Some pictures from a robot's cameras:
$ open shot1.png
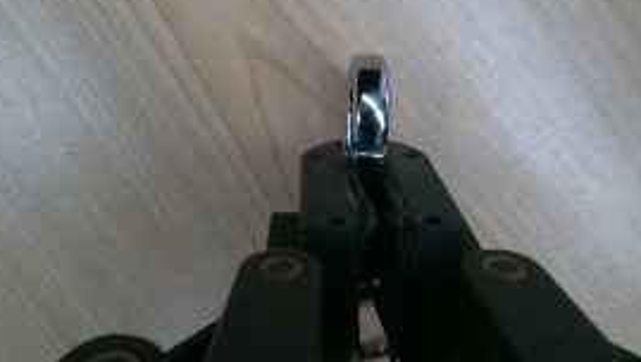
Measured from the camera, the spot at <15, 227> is 5 in away.
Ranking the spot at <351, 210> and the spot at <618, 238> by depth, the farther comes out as the spot at <618, 238>.
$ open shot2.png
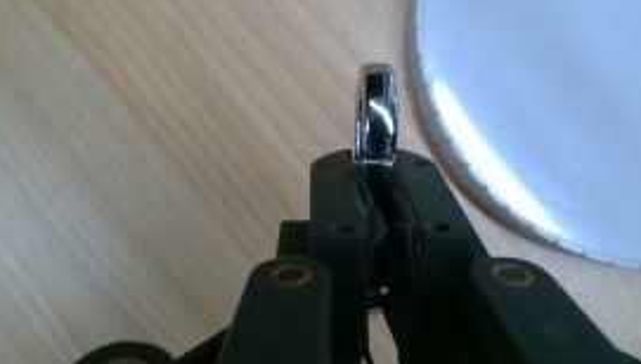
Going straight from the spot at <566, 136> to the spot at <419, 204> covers 4 in.
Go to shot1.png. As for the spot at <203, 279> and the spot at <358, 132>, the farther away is the spot at <203, 279>.
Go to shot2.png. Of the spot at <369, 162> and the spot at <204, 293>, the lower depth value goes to the spot at <369, 162>.
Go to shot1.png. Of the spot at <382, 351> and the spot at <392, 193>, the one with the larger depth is the spot at <382, 351>.
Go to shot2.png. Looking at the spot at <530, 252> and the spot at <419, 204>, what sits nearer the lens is the spot at <419, 204>.
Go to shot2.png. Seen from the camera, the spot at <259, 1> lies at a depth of 7 in.
